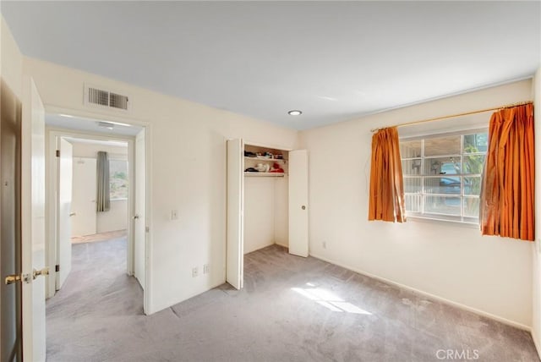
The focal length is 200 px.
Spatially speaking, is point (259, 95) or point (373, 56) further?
point (259, 95)

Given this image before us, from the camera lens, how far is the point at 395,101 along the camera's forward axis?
7.89 feet

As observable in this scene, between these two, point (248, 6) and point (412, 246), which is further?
point (412, 246)

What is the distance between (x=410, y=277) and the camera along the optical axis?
260cm

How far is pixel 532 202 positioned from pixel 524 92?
102 cm

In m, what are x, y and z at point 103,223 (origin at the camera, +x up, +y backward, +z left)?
(-1.13, -5.41, 4.43)

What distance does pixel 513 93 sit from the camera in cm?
195

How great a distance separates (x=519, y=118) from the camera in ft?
6.08

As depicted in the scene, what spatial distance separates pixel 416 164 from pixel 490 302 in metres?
1.59

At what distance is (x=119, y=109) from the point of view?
1952 millimetres

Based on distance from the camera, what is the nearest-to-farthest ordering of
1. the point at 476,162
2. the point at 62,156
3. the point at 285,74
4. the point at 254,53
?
1. the point at 254,53
2. the point at 285,74
3. the point at 476,162
4. the point at 62,156

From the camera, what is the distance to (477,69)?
1719 millimetres

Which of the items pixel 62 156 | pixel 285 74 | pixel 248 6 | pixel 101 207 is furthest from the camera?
pixel 101 207

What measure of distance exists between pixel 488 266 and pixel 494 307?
400 mm

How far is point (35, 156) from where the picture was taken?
3.97ft

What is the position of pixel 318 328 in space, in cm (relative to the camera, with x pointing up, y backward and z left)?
(-141, -195, -46)

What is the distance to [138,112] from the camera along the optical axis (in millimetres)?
2059

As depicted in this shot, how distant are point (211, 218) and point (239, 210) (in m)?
0.40

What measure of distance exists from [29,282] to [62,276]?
226 cm

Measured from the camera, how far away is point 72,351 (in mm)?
1672

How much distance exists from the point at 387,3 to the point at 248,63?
0.97 meters

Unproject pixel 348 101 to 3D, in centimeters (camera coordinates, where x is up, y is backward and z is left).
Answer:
(94, -241, -92)

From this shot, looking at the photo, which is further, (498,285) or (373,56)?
(498,285)
